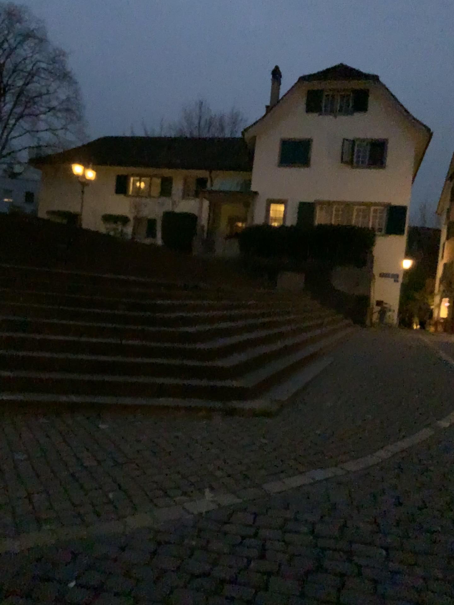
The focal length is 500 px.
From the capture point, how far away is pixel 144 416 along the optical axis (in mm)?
4625

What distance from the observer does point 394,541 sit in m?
2.77

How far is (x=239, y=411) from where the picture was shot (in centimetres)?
499

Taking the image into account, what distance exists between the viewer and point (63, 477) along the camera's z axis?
3246 millimetres

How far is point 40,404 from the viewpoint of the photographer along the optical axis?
4.58 metres

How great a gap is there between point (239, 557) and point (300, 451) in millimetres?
1721

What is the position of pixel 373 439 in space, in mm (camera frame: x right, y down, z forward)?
(1346, 1312, 4609)

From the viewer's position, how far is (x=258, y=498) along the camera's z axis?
319 cm

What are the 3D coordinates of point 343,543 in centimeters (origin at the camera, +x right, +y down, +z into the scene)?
(62, 132, 269)

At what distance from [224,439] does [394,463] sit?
139 centimetres

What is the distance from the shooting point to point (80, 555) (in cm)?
242

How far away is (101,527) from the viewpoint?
2.70 metres

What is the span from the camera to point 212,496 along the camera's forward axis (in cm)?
318

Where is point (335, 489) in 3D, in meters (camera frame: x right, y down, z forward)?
(0.75, 1.31, 3.43)

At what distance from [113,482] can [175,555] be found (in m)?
0.91
